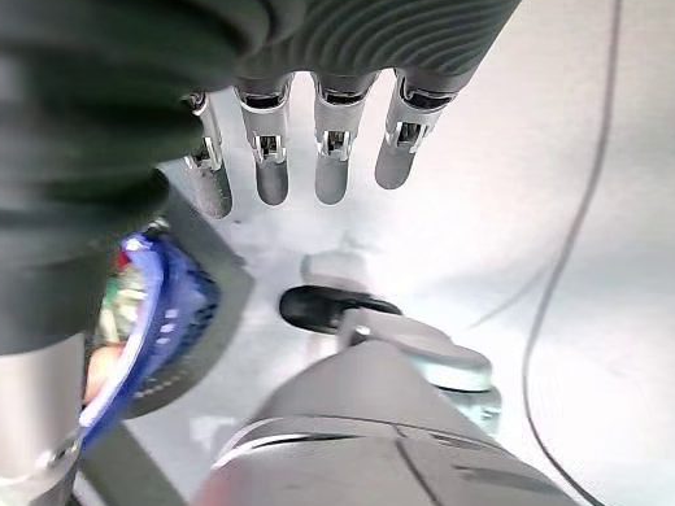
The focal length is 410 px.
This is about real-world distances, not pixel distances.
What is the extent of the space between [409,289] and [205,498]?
53.1 cm

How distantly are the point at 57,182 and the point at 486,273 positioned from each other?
62.3cm

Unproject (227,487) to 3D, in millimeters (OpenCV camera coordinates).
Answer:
(-30, 65, 107)

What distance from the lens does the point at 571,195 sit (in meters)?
0.62

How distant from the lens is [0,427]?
0.06m

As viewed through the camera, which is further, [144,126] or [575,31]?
[575,31]

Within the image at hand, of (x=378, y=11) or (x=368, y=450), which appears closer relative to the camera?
(x=378, y=11)

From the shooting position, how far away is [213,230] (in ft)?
2.09

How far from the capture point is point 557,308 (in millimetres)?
610

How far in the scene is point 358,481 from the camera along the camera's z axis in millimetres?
106

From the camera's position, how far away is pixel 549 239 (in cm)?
61.4

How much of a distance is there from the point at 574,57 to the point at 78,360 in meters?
0.73

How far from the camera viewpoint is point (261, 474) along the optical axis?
0.11m

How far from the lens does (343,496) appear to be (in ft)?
0.33

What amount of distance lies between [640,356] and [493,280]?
0.22 metres

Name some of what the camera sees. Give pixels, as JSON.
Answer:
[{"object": "grey floor", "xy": [626, 219]}]

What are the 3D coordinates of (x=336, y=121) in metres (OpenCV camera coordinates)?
(-0.001, -0.049, 0.160)

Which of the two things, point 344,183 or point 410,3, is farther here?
point 344,183
